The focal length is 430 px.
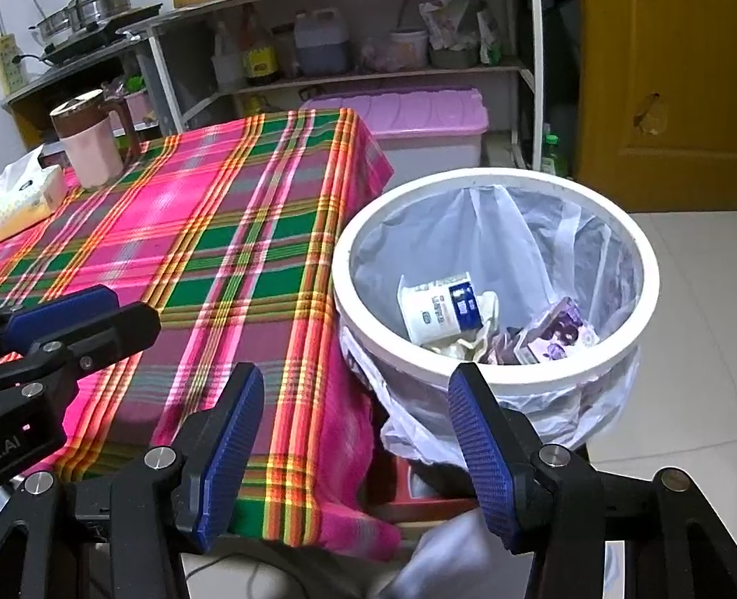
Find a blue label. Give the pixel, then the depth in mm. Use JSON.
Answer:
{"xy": [463, 306], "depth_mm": 340}

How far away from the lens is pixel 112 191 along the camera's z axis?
51.5 cm

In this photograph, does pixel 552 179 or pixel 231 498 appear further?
pixel 552 179

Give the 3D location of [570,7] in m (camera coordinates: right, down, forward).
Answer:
(0.609, -0.840, 0.944)

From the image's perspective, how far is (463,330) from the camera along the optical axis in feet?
1.152

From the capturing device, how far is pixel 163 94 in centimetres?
102.7

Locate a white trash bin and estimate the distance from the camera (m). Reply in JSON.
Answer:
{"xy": [647, 286], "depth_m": 0.245}

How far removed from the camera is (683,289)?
0.903m

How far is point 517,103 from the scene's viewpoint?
1.293 metres

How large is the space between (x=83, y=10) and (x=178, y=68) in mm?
446

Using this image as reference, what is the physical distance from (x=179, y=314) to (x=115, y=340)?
0.182 meters

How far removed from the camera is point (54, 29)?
1049 millimetres

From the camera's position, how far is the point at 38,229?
18.29 inches

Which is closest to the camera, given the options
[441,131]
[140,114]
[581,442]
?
[581,442]

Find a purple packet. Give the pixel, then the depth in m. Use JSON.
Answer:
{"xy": [559, 335], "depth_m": 0.317}

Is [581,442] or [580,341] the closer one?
[581,442]

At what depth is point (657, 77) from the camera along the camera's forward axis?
0.839m

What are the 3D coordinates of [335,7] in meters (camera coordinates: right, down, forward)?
(-0.098, -0.939, 1.155)

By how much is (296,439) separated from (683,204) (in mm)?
1408

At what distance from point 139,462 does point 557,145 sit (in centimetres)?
125.2
